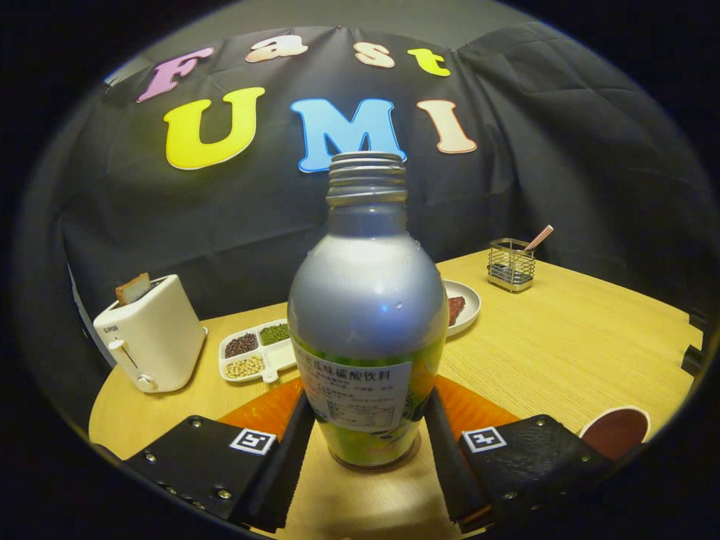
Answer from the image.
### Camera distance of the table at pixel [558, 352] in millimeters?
218 millimetres.

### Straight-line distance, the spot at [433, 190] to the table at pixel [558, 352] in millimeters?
633 millimetres.

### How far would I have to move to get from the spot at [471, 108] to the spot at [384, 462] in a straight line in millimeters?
1136 millimetres.

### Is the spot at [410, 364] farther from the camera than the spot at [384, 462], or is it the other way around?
The spot at [384, 462].

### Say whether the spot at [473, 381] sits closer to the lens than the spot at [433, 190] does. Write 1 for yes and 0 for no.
1

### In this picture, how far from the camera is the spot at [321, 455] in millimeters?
155 millimetres.

